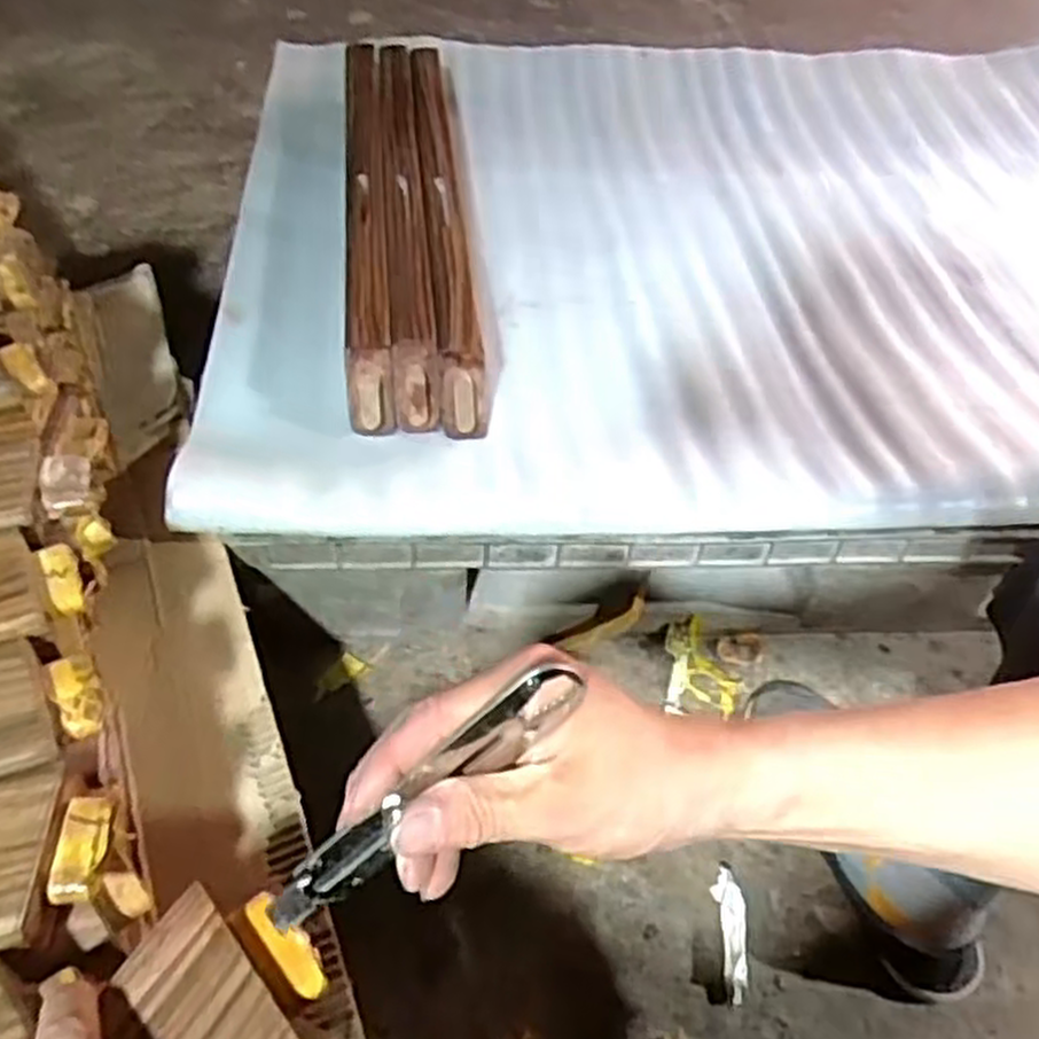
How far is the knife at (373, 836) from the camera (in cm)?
33.4
